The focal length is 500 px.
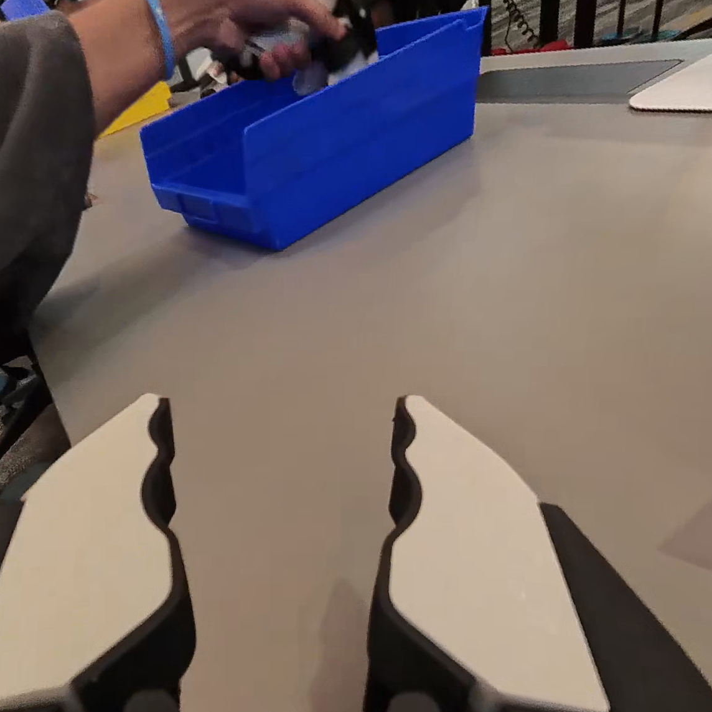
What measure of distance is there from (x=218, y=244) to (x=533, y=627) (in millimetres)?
504

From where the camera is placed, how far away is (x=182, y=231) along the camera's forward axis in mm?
579

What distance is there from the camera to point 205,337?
37.1 centimetres

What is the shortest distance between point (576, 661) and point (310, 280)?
0.365 metres

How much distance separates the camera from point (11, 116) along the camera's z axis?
37.7 cm

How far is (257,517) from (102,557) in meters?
0.160

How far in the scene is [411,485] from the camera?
9.6cm

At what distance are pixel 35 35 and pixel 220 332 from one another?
10.36 inches

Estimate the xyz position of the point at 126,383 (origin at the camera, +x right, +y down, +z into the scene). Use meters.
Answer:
(-0.166, 0.021, 0.341)

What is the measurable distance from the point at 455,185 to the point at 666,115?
18.2 cm

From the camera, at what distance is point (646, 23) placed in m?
3.572

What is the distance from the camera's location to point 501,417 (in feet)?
0.815

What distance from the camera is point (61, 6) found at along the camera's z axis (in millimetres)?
1066

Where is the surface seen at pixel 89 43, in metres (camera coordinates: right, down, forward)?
(-0.220, -0.248, 0.427)

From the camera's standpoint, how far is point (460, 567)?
0.249 ft

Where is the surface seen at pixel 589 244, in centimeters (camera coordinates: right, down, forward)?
(14.4, -6.5, 36.1)

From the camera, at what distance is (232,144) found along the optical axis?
0.606 meters
